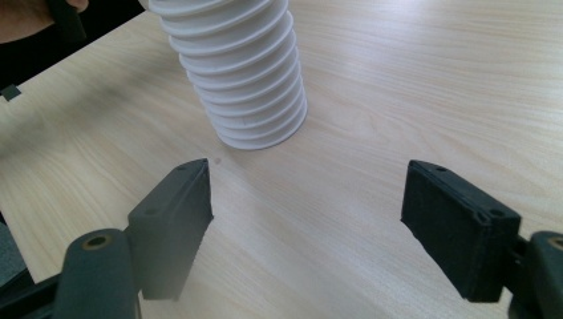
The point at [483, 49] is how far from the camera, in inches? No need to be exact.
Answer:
Somewhere near 10 in.
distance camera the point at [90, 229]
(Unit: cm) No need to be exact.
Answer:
Estimated at 23 cm.
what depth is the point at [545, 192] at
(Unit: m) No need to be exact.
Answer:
Roughly 0.17 m.
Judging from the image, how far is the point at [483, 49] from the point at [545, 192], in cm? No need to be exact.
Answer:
Straight line: 15 cm.
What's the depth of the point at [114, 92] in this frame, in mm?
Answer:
Roughly 357 mm from the viewpoint.
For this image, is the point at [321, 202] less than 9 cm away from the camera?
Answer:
No.
